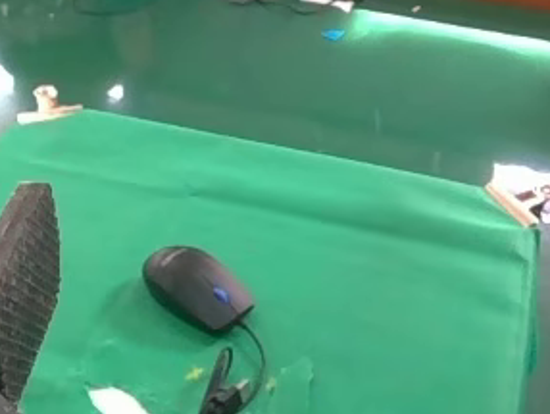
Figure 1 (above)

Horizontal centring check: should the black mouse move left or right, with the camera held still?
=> right
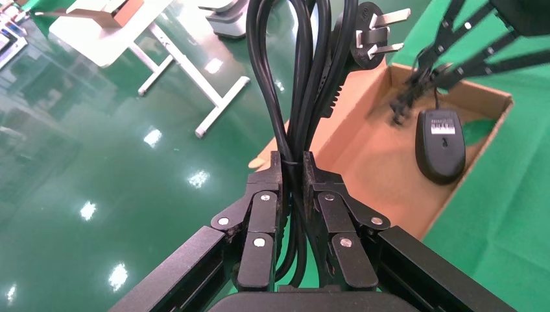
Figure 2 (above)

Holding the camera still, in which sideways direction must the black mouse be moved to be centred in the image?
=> left
